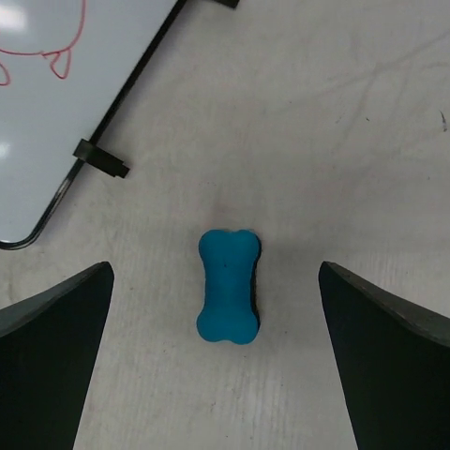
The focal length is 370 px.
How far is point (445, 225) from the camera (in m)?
0.230
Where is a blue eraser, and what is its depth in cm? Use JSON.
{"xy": [230, 253], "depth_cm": 23.4}
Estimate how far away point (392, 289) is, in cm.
23.1
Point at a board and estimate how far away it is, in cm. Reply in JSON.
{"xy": [23, 79], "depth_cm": 23.6}
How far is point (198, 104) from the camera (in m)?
0.272
